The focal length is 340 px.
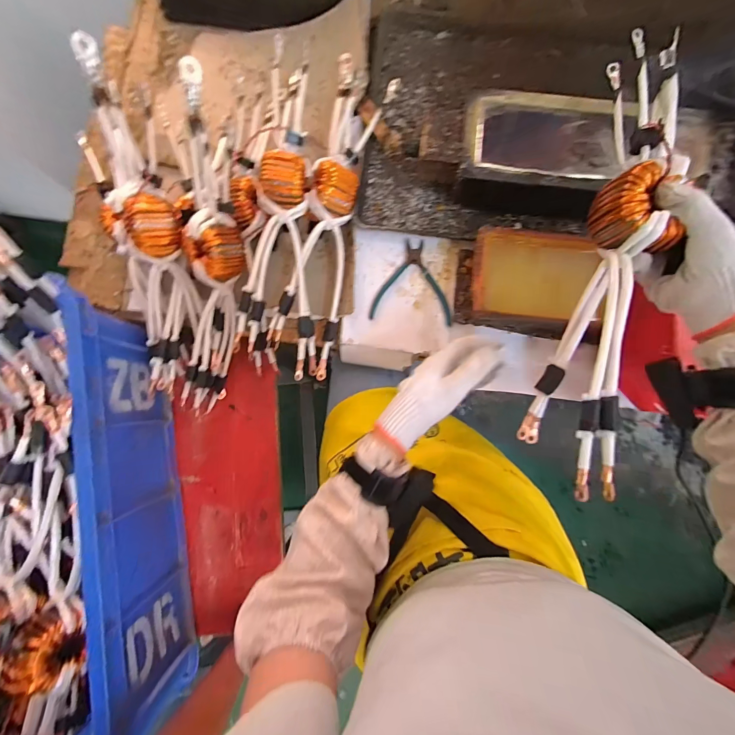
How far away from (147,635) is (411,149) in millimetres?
799

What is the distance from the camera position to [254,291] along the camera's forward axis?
502mm

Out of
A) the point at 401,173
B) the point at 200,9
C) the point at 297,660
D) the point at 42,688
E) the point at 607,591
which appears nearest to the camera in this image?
the point at 297,660

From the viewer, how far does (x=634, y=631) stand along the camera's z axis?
8.27 inches

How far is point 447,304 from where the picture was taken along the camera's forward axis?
1.770ft

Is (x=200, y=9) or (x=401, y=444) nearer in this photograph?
(x=401, y=444)

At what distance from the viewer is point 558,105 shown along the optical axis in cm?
48.4

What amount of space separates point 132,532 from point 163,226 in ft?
1.386

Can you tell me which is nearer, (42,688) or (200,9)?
(42,688)

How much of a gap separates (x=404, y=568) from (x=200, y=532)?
1.205 feet

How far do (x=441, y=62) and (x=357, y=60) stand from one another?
15.2cm

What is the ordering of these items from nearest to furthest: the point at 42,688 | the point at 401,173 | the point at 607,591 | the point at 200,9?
the point at 42,688, the point at 401,173, the point at 200,9, the point at 607,591

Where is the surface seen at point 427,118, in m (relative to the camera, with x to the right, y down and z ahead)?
(0.090, -0.371, 0.510)

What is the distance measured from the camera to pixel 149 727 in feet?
1.445

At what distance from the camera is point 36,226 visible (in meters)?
1.257

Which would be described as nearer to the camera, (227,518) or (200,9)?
(227,518)

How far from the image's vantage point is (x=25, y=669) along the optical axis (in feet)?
1.211

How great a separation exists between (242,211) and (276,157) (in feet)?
0.293

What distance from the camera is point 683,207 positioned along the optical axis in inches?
12.12

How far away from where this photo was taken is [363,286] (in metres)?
0.549

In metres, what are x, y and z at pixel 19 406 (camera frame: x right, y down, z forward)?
(-0.447, 0.050, 0.440)

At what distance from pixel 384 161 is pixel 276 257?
240mm

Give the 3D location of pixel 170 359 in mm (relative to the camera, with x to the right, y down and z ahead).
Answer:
(-299, -12, 519)
